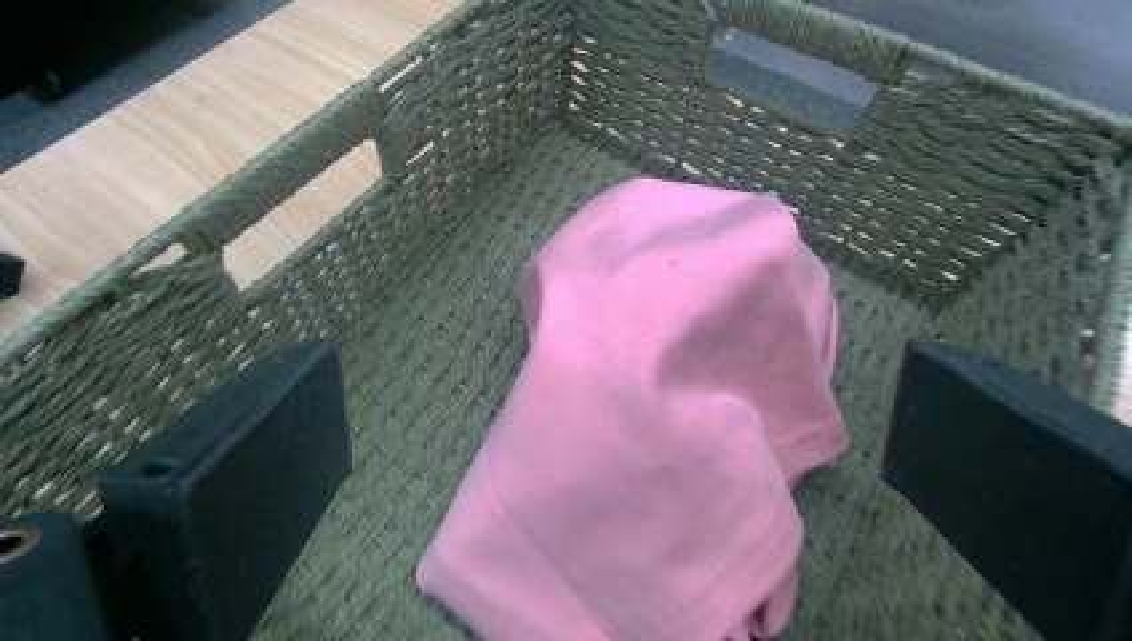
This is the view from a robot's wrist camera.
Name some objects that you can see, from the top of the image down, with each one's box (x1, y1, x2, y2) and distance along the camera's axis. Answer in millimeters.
1. green woven basket: [0, 0, 1132, 641], 266 mm
2. pink cloth: [416, 179, 849, 641], 178 mm

